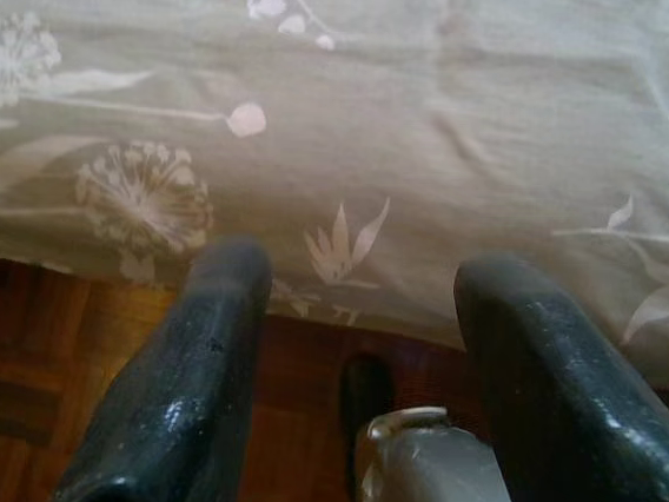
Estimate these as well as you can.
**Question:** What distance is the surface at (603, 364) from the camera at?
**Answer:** 6.2 cm

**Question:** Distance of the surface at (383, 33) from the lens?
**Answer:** 27.9 cm

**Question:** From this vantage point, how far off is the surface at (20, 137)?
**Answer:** 27.9 cm

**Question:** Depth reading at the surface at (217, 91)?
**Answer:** 27.5 cm

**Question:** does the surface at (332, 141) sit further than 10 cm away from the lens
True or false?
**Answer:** true

